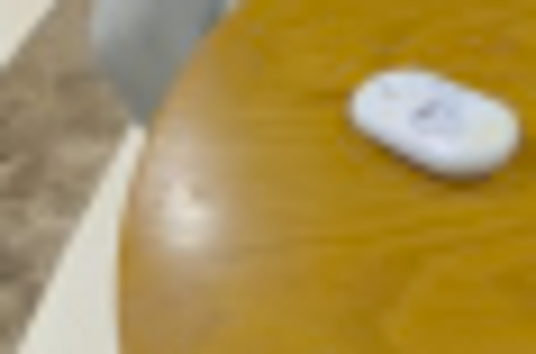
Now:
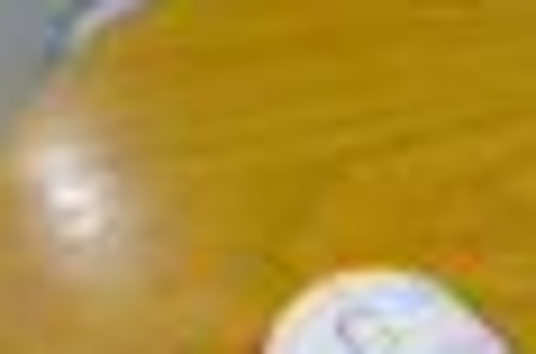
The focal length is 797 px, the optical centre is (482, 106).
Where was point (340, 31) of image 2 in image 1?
out of view
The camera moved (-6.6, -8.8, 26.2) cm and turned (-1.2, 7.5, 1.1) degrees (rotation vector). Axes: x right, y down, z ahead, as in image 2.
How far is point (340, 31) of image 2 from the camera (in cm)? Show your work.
Match in image 1: out of view, so can't triangulate
Depth by eye ≈ 33.2 cm
